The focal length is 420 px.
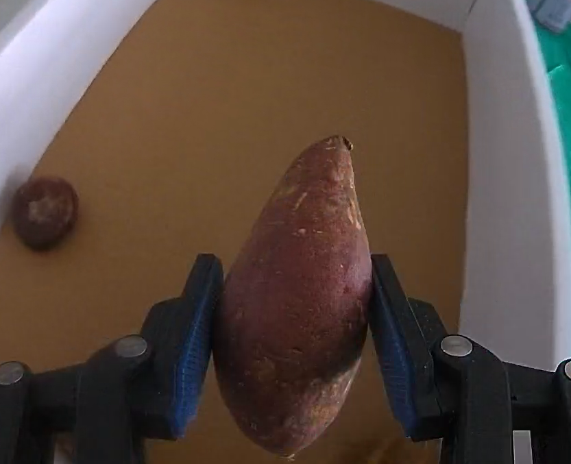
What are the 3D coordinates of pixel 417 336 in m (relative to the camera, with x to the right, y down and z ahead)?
(0.028, 0.024, 0.088)

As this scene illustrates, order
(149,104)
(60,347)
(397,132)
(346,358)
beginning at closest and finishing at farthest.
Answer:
(346,358) < (60,347) < (149,104) < (397,132)

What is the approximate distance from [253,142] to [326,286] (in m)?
0.197

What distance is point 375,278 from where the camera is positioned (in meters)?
0.108

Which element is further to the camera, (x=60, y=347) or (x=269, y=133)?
(x=269, y=133)

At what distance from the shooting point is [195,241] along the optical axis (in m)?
0.245

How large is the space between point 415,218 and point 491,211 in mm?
52

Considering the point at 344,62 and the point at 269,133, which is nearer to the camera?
the point at 269,133

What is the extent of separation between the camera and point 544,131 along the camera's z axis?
0.197m

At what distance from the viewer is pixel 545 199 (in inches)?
7.19

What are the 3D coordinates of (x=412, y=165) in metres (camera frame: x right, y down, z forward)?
(0.092, -0.046, 0.293)

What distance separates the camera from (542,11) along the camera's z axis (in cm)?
40.6

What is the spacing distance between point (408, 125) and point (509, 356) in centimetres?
19.3

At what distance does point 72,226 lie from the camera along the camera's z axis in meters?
0.229

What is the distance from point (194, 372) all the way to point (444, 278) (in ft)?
0.683

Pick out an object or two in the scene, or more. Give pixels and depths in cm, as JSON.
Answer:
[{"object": "white-walled box", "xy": [522, 129], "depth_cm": 22.0}, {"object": "dark brown round fruit", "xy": [46, 212], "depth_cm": 21.4}, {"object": "reddish-brown sweet potato", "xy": [296, 300], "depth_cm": 9.8}]

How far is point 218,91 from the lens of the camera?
29.0 cm

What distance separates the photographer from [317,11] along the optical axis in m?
0.344
